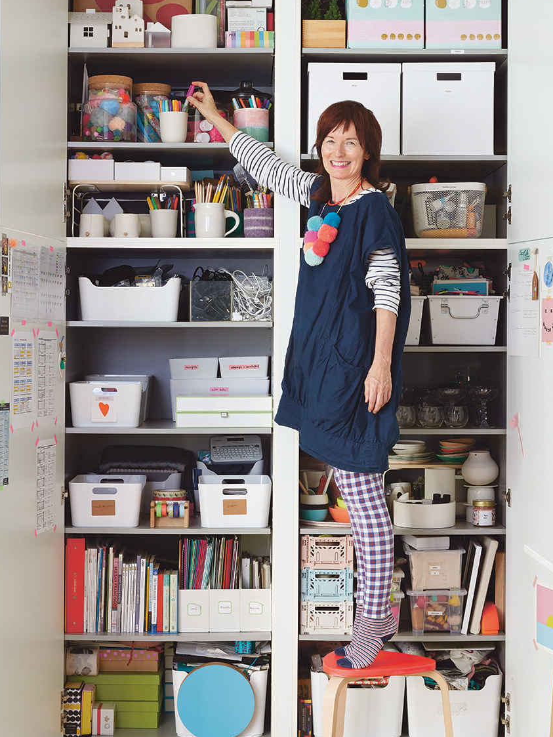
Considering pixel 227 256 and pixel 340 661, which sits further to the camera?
pixel 227 256

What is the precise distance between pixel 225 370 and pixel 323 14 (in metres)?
1.24

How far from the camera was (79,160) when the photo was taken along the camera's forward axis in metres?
2.51

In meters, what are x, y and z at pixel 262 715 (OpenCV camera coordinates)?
(-0.05, 1.11, 2.54)

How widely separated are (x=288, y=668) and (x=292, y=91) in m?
1.83

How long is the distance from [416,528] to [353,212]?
1.07 m

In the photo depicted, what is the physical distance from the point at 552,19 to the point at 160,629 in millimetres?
2203

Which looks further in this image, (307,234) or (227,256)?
(227,256)

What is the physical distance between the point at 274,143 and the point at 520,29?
83 cm

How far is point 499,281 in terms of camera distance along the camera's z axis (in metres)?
2.83

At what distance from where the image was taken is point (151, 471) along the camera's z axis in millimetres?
2680

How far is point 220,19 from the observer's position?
257 centimetres

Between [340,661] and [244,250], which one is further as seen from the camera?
[244,250]

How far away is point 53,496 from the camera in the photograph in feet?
7.77

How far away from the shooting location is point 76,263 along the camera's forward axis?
2879mm

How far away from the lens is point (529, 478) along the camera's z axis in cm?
243

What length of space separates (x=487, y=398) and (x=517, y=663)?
0.83 meters

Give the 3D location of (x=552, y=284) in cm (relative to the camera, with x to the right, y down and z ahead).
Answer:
(79, -24, 230)

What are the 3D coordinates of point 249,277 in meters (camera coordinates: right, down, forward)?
(-0.09, -0.30, 2.58)

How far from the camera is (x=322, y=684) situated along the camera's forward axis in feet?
8.28

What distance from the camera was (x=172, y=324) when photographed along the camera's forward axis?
254 centimetres
